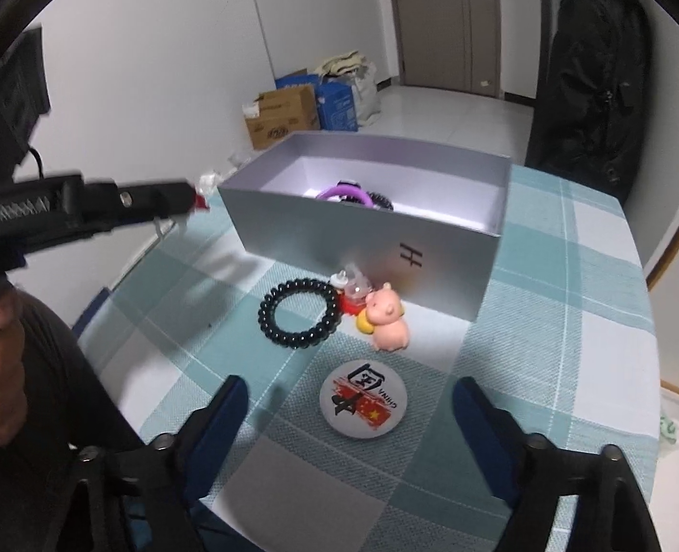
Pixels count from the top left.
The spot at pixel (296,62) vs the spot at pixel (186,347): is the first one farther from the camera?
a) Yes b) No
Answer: a) Yes
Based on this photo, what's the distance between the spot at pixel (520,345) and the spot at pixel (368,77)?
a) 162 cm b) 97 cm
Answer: a) 162 cm
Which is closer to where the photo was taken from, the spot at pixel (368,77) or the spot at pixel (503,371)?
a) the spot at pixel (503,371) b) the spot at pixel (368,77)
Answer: a) the spot at pixel (503,371)
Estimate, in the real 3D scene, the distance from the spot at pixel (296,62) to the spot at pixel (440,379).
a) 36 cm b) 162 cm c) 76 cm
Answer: b) 162 cm
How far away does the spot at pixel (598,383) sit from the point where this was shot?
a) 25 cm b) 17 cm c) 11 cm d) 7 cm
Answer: c) 11 cm
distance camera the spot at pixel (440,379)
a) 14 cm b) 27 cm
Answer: a) 14 cm
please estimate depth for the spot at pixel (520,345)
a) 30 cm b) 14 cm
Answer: b) 14 cm
